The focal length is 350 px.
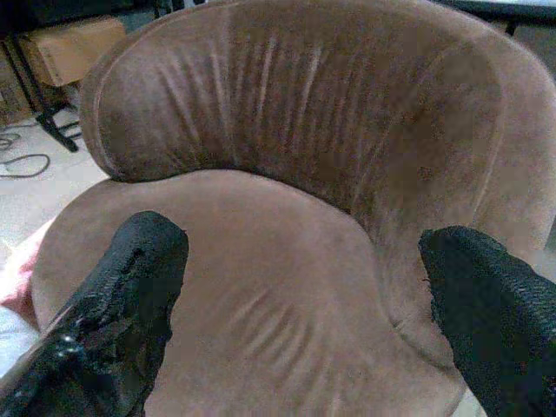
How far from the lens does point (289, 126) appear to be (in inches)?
27.56

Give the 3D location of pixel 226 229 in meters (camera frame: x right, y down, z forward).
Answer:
(-0.092, 0.040, 0.619)

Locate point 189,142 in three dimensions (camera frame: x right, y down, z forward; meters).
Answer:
(-0.197, -0.141, 0.780)

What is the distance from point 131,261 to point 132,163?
744 millimetres

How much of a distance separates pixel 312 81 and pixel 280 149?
149 mm

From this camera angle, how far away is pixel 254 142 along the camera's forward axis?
75.7 cm

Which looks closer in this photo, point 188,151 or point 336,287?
point 336,287

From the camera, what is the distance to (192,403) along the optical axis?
1.347ft

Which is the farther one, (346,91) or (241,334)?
(346,91)

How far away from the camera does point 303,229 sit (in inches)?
25.07

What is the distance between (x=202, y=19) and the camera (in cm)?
72.4

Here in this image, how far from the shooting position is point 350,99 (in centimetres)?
61.9

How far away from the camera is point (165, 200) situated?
2.285 feet

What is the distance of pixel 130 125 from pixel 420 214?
1.898 feet

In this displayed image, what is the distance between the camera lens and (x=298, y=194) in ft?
2.415

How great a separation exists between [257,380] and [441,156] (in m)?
0.359

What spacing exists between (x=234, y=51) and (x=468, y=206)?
1.791 feet

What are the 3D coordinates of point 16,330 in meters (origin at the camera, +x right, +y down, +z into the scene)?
(-0.384, 0.180, 0.519)

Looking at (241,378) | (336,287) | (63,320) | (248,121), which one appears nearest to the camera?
(63,320)

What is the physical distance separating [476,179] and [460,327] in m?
0.359

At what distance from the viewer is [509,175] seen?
14.86 inches

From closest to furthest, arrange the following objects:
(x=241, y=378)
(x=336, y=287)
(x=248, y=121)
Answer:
(x=241, y=378) → (x=336, y=287) → (x=248, y=121)

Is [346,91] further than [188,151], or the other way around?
[188,151]
